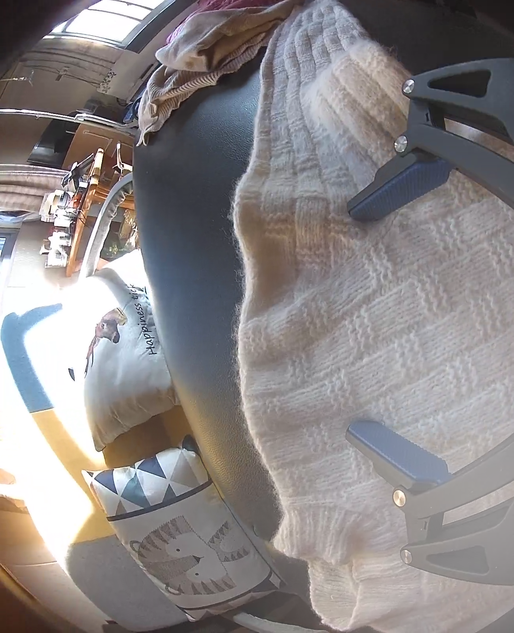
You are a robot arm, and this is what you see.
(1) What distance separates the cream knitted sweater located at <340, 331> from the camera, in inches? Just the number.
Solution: 4.4
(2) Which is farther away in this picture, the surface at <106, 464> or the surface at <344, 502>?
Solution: surface at <106, 464>
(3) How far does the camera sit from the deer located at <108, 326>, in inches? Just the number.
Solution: 20.3
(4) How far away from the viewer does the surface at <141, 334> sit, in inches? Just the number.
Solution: 21.2
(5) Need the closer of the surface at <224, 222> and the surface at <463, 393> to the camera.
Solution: surface at <463, 393>
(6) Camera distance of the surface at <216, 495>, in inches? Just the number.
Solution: 18.2
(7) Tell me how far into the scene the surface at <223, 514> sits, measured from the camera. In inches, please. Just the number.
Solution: 17.2
